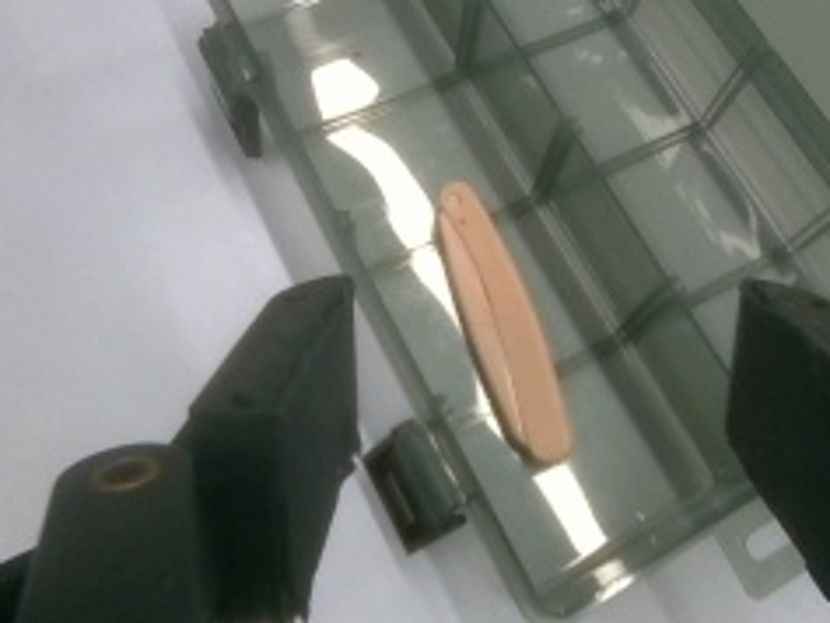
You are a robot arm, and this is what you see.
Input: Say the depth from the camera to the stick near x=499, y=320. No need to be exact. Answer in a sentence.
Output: Measured from the camera, the stick near x=499, y=320 is 20 centimeters away.
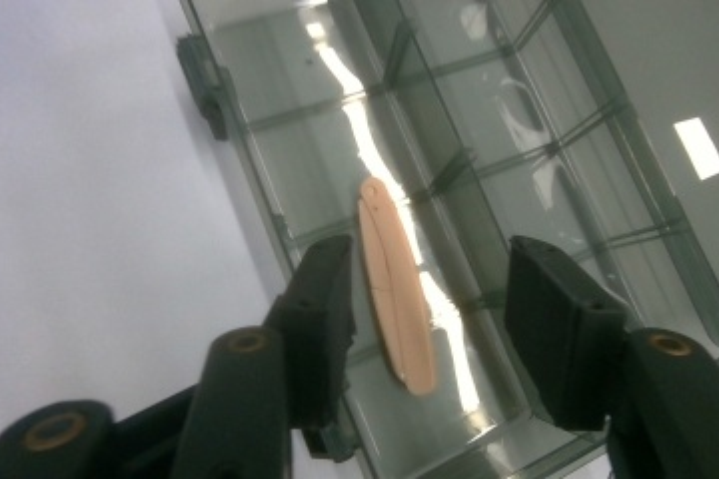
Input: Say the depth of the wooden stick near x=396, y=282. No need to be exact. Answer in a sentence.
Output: Measured from the camera, the wooden stick near x=396, y=282 is 16 centimeters away.
